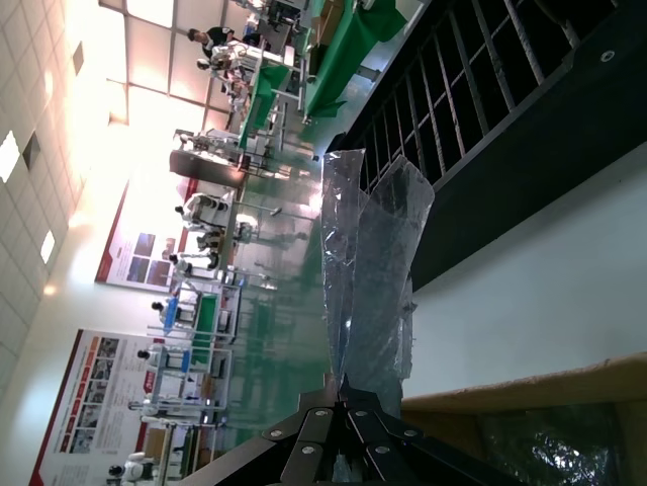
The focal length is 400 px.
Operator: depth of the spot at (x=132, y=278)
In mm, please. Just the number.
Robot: 7624
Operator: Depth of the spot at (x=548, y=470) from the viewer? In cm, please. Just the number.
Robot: 40.0
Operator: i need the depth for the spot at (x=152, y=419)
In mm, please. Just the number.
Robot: 6290
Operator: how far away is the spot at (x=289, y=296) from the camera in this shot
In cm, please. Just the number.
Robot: 445.8
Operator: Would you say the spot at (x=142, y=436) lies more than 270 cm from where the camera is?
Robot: yes
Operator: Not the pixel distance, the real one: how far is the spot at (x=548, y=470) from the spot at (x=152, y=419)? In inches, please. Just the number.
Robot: 278.7
